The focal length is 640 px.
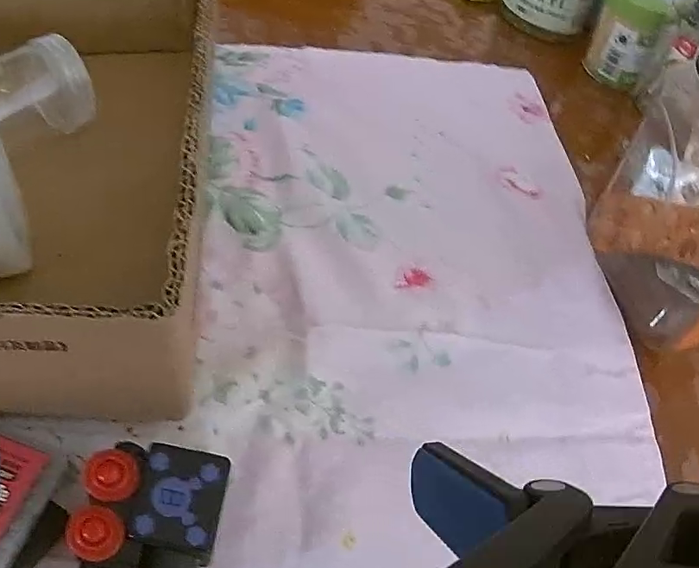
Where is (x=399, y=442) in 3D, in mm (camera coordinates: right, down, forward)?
(21, 63, 252)

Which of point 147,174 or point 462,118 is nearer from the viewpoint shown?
point 147,174

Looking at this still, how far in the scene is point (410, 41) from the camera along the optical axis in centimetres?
43.2

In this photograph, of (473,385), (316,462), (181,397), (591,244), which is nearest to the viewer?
(181,397)

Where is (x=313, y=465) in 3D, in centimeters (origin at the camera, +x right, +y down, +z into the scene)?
(-1.2, 6.9, 24.0)

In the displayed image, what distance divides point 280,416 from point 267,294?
59 millimetres

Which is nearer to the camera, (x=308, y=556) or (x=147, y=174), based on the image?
(x=308, y=556)

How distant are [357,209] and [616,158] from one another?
0.631 feet

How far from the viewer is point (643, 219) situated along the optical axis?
313 millimetres

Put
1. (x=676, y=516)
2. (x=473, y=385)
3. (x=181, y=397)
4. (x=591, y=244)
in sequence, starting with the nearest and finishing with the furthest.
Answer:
(x=676, y=516)
(x=181, y=397)
(x=473, y=385)
(x=591, y=244)

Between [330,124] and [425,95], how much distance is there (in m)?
0.072

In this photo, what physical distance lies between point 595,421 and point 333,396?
121mm

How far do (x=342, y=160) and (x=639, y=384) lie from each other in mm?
192

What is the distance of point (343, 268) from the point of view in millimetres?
298

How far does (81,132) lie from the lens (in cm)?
31.3

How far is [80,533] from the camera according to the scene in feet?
0.597

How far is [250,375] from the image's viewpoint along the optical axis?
0.257 m

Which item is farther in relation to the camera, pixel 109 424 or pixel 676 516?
pixel 109 424

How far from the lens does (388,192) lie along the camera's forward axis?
33.3 centimetres

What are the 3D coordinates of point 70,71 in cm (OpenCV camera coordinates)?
(-13.2, -10.5, 27.9)

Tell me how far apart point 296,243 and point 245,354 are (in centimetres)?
6.5

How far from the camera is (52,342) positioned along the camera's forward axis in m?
0.179

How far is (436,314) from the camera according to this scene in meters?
0.292
